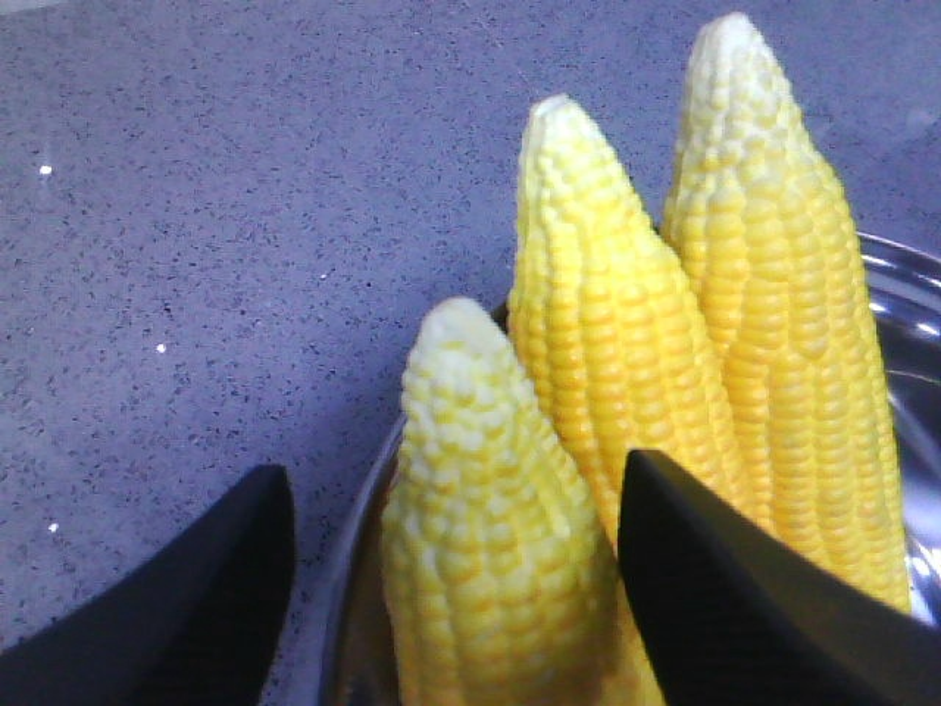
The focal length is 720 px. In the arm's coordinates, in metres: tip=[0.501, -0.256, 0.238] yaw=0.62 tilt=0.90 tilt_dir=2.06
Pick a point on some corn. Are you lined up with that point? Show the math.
Corn: at (507, 603)
Spot straight below the gripper: (453, 503)
Offset right in the picture ≈ 0.007 m
Offset up in the picture ≈ -0.016 m
Picture right, in the arm's axes = (cos(yaw), sin(yaw)) = (cos(0.62), sin(0.62)) = (0.814, 0.581)
Picture up, in the arm's axes = (-sin(yaw), cos(yaw)) = (-0.581, 0.814)
Move = offset right · picture right + offset up · picture up = 0.007 · (0.814, 0.581) + (-0.016) · (-0.581, 0.814) = (0.015, -0.009) m
New position = tip + move = (0.501, -0.256) + (0.015, -0.009) = (0.516, -0.265) m
Distance to move = √(0.015² + (-0.009)²) = 0.017 m
Lined up (within 0.02 m)? 0.017 < 0.02, so yes
